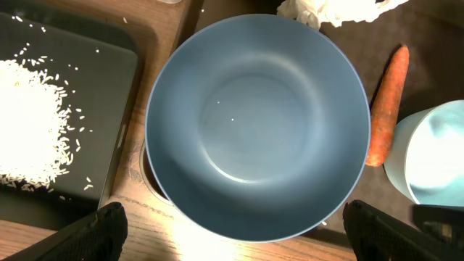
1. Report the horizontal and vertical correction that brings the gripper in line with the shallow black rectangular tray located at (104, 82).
left by 13.2 cm and up by 1.2 cm
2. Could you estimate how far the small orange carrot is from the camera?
about 24.4 cm
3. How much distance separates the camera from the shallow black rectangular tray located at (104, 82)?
about 23.8 cm
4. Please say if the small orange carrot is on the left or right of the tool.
right
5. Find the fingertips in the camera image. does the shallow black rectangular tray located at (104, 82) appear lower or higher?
higher
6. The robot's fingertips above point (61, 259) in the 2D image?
yes
